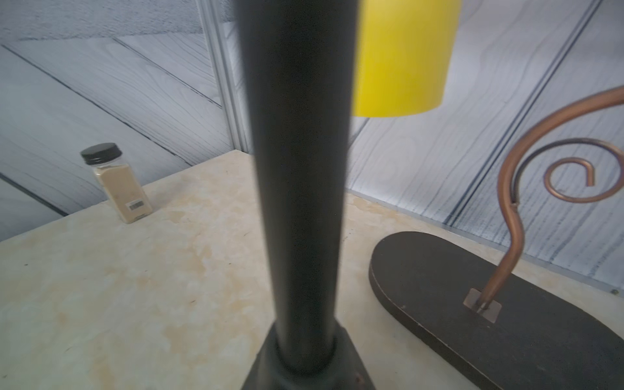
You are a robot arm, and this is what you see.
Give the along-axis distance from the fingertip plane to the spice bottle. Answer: 23.1 cm
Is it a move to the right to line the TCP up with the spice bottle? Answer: No
